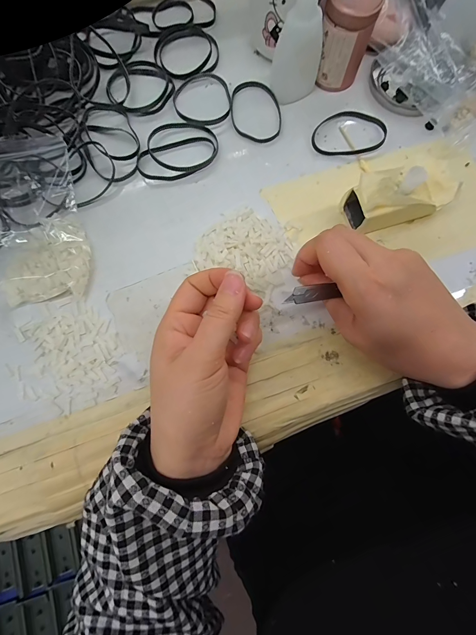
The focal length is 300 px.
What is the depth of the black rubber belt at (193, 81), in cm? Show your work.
Opposite edges: (172, 99), (231, 99)
Real size ≈ 5.7 cm
Size in pixels = 231 - 172 = 59 px
Depth = focal length * real size / size in pixels = 300 * 5.7 / 59 = 29.0 cm
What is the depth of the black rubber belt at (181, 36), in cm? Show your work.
Opposite edges: (153, 52), (219, 52)
Real size ≈ 6.6 cm
Size in pixels = 219 - 153 = 66 px
Depth = focal length * real size / size in pixels = 300 * 6.6 / 66 = 30.0 cm
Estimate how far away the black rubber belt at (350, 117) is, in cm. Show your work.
Opposite edges: (311, 135), (387, 133)
Real size ≈ 7.2 cm
Size in pixels = sqrt((387 - 311)^2 + (135 - 133)^2) = 76 px
Depth = focal length * real size / size in pixels = 300 * 7.2 / 76 = 28.4 cm
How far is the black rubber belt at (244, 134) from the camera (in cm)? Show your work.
Opposite edges: (255, 80), (255, 142)
Real size ≈ 6.0 cm
Size in pixels = 142 - 80 = 62 px
Depth = focal length * real size / size in pixels = 300 * 6.0 / 62 = 29.0 cm
